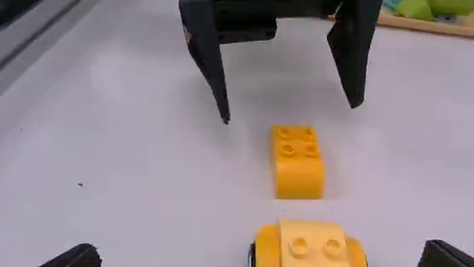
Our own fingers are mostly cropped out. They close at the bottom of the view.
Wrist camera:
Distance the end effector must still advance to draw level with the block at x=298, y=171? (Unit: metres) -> 0.119 metres along the approach axis.
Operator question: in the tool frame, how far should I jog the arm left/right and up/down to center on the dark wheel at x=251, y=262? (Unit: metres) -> It's 0.005 metres to the left and 0.060 metres down.
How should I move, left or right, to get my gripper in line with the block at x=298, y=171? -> For the block at x=298, y=171, it's right.
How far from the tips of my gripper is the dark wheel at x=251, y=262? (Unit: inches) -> Looks like 3.3 inches.
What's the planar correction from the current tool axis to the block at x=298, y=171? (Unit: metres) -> The sideways and vertical offset from the gripper's axis to the block at x=298, y=171 is 0.025 metres to the right and 0.044 metres down.
